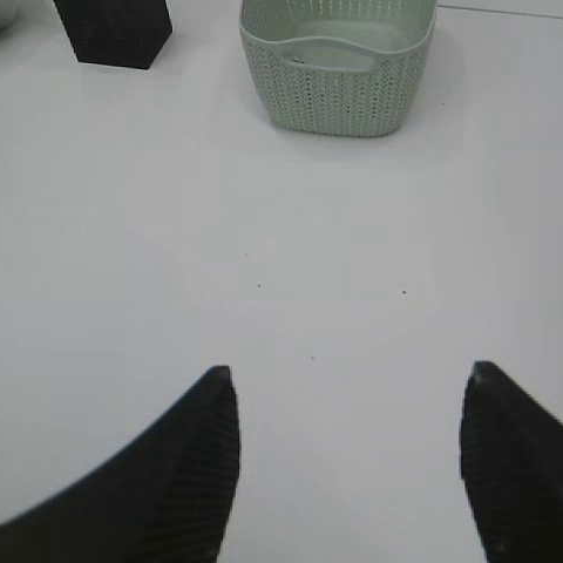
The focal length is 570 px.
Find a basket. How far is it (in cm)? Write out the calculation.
Location: (333, 83)
Opposite edges: (249, 69), (424, 69)
Span in the image = 424 - 249 = 175 px
True span ≈ 13.7 cm
Distance from the camera = focal length · true span / span in the image = 570 · 13.7 / 175 = 44.6 cm
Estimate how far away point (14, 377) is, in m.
0.359
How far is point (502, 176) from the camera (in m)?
0.474
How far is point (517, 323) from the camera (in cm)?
39.0
